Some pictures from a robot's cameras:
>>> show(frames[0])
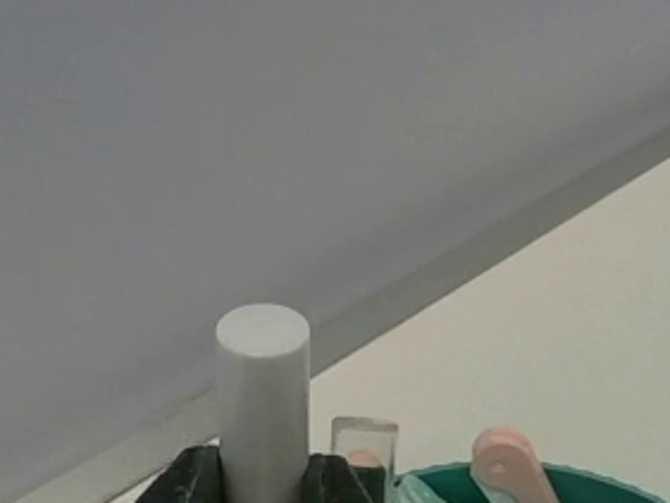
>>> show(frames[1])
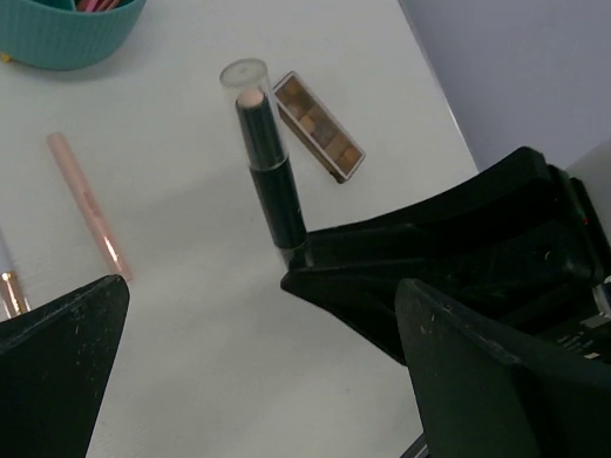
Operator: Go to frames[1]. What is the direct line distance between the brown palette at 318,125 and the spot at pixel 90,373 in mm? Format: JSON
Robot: {"value_mm": 431}
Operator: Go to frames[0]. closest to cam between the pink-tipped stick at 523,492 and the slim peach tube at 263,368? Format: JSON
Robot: {"value": "slim peach tube"}
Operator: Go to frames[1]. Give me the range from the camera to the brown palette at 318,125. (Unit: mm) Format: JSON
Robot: {"value_mm": 515}
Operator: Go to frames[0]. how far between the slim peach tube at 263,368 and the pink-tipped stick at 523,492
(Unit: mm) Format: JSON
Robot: {"value_mm": 121}
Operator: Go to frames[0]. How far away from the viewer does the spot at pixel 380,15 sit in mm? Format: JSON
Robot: {"value_mm": 344}
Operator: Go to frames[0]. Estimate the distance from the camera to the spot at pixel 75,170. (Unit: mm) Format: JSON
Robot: {"value_mm": 289}
